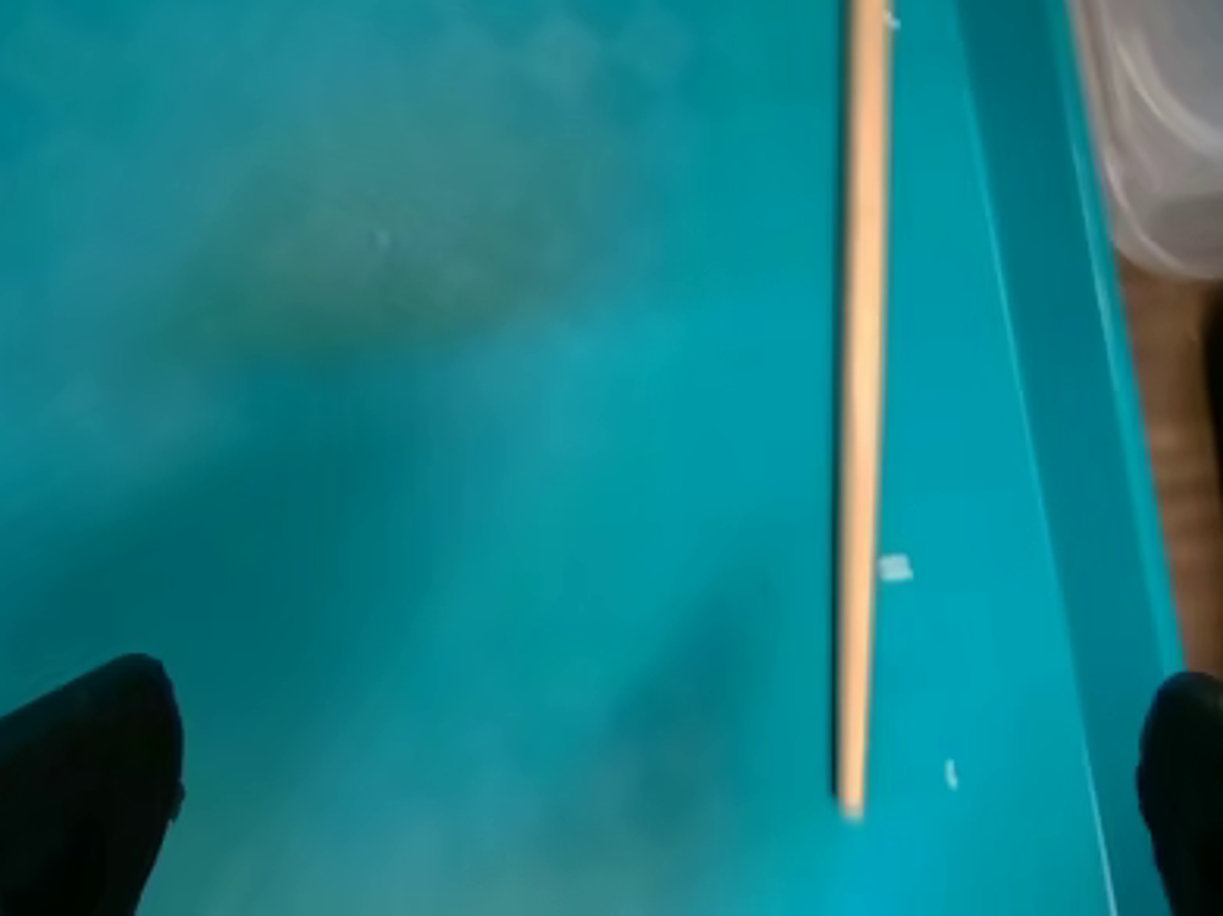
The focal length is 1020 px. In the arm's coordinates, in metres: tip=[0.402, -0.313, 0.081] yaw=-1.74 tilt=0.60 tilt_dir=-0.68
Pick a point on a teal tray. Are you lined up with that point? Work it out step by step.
Teal tray: at (248, 226)
Where the gripper would land, going straight down: (505, 581)
Offset right in the picture ≈ -0.042 m
Offset up in the picture ≈ 0.057 m
Picture right, in the arm's axes = (cos(yaw), sin(yaw)) = (cos(-1.74), sin(-1.74)) = (-0.168, -0.986)
Picture up, in the arm's axes = (-sin(yaw), cos(yaw)) = (0.986, -0.168)
Move = offset right * picture right + offset up * picture up = -0.042 * (-0.168, -0.986) + 0.057 * (0.986, -0.168) = (0.063, 0.032) m
New position = tip + move = (0.402, -0.313) + (0.063, 0.032) = (0.465, -0.281) m
Distance to move = sqrt(0.063^2 + 0.032^2) = 0.071 m
Lined up (within 0.02 m)? 0.071 >= 0.02, so no
